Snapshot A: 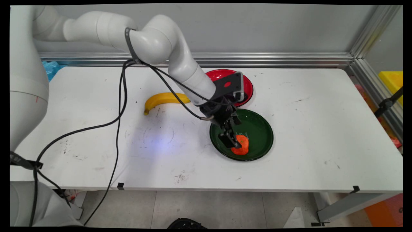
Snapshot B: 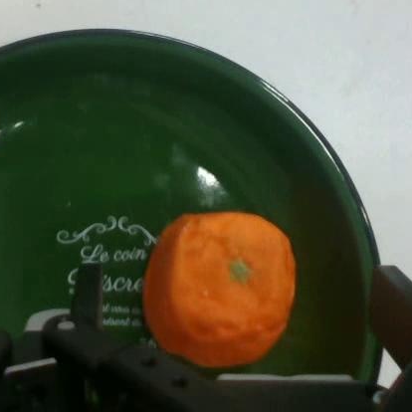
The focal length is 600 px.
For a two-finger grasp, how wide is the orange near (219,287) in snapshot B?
It measures about 62 mm.

